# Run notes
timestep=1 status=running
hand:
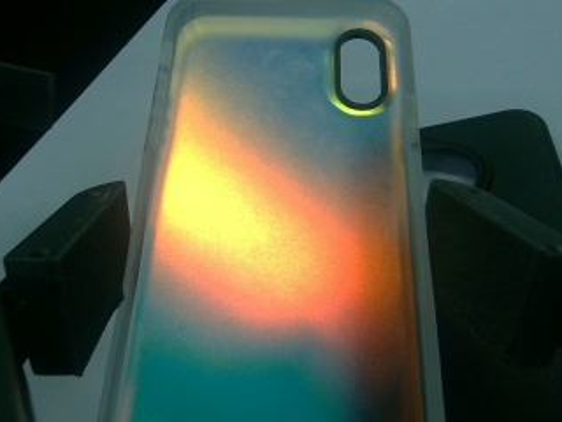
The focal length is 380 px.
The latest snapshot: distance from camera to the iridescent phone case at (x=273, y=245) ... 9.3 centimetres
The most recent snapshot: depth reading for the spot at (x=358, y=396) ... 8.3 centimetres
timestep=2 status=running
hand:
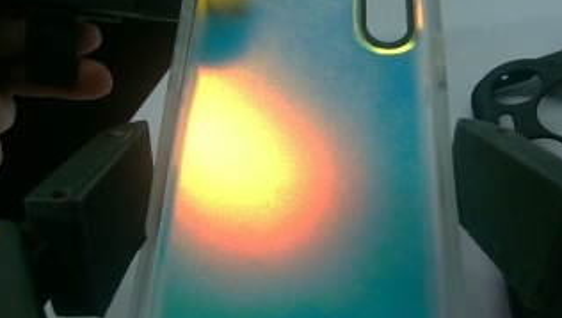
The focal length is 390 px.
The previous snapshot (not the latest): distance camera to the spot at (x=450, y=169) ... 17.3 centimetres
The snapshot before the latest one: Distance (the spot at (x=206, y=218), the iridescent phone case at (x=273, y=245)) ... 1.8 centimetres
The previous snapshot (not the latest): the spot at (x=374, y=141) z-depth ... 10.3 centimetres
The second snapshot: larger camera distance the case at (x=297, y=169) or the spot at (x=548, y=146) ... the spot at (x=548, y=146)
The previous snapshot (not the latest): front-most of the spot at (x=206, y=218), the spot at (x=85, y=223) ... the spot at (x=85, y=223)
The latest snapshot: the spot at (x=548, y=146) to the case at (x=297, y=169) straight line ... 10.3 centimetres
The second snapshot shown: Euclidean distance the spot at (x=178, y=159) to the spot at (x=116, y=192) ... 2.3 centimetres
